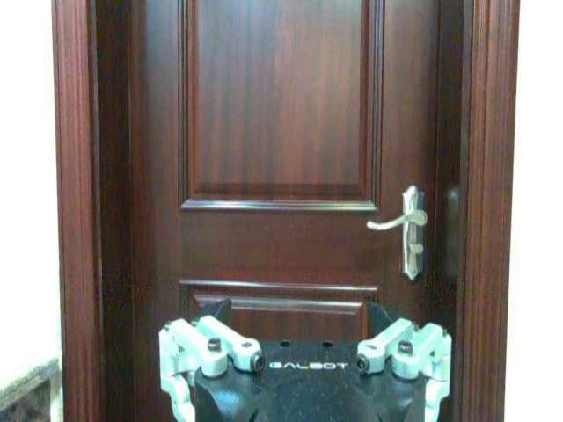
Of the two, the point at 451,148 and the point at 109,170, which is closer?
the point at 451,148

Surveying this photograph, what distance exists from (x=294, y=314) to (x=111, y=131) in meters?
0.493

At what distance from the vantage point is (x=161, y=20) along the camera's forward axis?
647 mm

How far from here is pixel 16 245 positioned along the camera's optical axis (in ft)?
1.933

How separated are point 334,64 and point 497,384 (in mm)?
549

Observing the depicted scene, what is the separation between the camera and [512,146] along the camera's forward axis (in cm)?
48.1

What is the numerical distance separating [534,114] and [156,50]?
0.759 m

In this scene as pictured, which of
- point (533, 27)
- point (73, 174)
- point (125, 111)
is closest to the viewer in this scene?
point (533, 27)

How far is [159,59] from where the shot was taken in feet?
2.130

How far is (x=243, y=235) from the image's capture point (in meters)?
0.647

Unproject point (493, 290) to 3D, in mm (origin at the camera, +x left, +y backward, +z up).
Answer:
(-358, -491, -101)

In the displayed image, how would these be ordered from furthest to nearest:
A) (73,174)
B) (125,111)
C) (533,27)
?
(125,111) > (73,174) > (533,27)

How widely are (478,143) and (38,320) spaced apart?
876 mm

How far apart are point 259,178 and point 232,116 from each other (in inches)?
4.77

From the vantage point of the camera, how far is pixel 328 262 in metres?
0.632

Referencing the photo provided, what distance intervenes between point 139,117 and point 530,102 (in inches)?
30.68

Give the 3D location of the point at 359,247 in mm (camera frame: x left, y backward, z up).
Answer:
(-159, -625, -57)

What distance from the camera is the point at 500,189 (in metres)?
0.486

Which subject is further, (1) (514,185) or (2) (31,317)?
(2) (31,317)

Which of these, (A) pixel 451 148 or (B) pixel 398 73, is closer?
(A) pixel 451 148

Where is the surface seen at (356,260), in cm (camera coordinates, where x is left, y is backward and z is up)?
(-15.4, -62.6, -7.9)

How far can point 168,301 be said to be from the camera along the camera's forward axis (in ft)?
2.183

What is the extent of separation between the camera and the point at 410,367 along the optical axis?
4.79 inches
